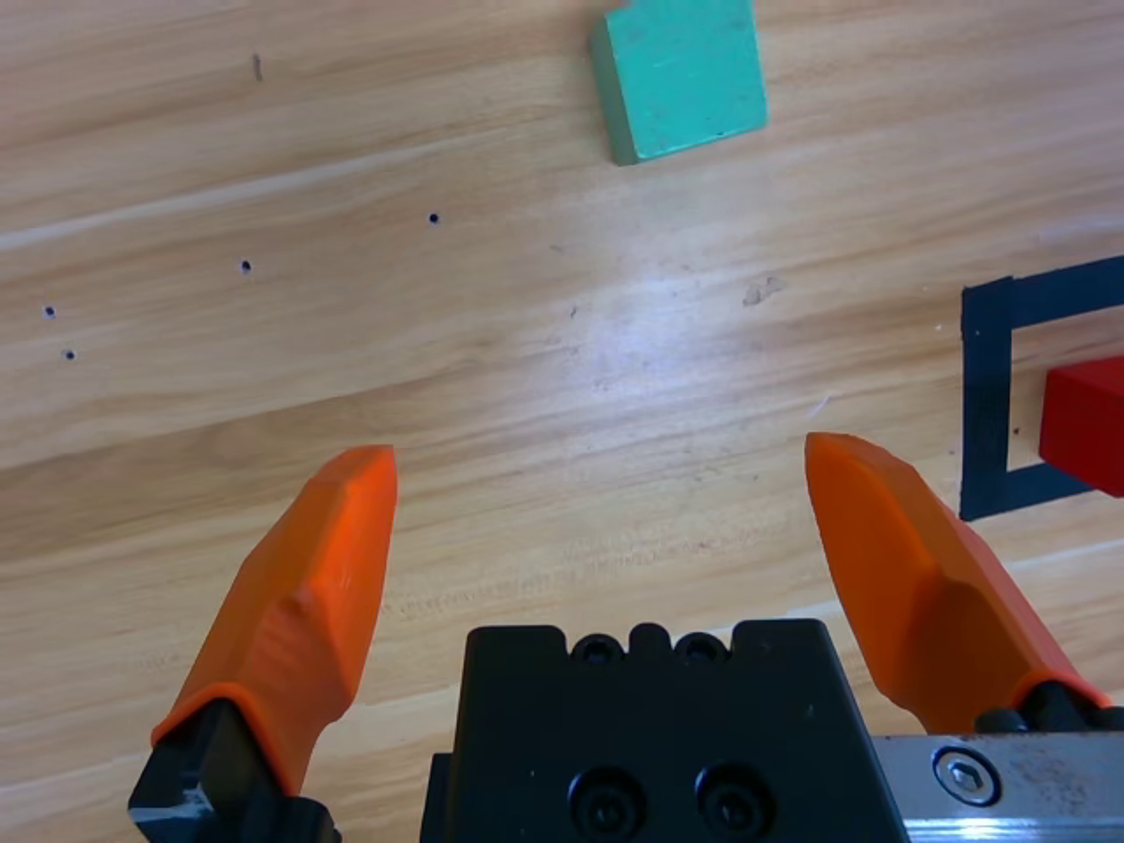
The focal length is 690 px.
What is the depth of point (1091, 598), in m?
0.32
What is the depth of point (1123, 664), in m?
0.33
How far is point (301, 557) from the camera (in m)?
0.10
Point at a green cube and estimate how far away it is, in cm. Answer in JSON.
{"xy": [680, 74], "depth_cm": 19.1}
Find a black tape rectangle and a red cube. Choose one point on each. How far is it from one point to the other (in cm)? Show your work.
Black tape rectangle: pixel (987, 396), depth ≈ 27.8 cm
Red cube: pixel (1084, 424), depth ≈ 26.5 cm
Offset in the image plane ≈ 3.2 cm
Depth offset = 27.8 − 26.5 = 1.3 cm
Straight-line distance = √(offset in the image plane² + depth offset²) = √(3.2² + 1.3²) = 3.5 cm
